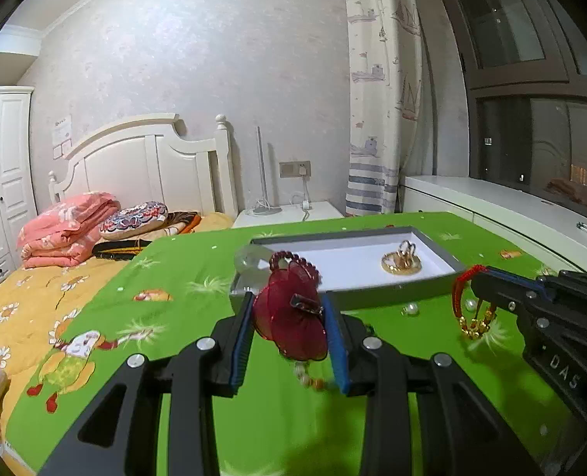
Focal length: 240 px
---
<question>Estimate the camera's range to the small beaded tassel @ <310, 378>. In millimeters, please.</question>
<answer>Estimated at 171mm.</answer>
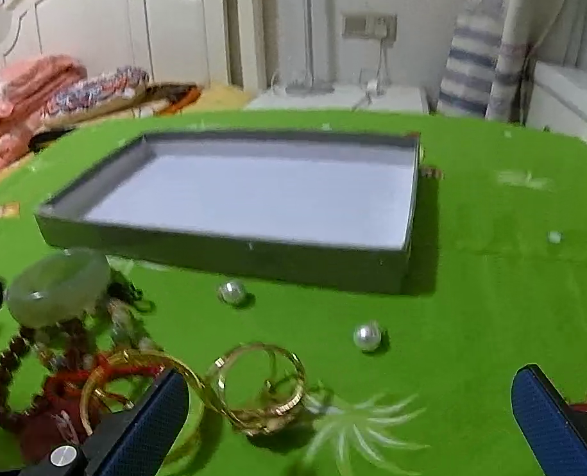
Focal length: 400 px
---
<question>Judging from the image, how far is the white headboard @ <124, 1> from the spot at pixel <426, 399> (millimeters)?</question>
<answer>It's about 1593mm.</answer>
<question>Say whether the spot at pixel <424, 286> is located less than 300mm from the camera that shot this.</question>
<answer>Yes</answer>
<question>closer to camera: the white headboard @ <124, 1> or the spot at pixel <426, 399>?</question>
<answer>That's the spot at pixel <426, 399>.</answer>
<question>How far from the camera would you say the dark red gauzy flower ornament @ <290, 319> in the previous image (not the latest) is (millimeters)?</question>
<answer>I'd say 98mm.</answer>
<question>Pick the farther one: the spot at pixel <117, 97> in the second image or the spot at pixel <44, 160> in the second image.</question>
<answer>Probably the spot at pixel <117, 97> in the second image.</answer>
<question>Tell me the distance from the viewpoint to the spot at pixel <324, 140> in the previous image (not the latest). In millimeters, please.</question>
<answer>It's 1276mm away.</answer>
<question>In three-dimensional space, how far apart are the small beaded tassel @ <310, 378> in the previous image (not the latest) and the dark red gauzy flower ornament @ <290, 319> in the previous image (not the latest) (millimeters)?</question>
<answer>Around 110mm.</answer>
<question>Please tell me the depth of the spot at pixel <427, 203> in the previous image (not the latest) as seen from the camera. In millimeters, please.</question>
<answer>Roughly 707mm.</answer>
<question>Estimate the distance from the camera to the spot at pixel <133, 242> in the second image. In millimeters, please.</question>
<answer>Close to 252mm.</answer>
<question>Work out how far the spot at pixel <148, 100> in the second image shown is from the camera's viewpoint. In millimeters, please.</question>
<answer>Depth: 1118mm.</answer>
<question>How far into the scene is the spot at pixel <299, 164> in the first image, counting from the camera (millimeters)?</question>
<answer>About 1310mm.</answer>
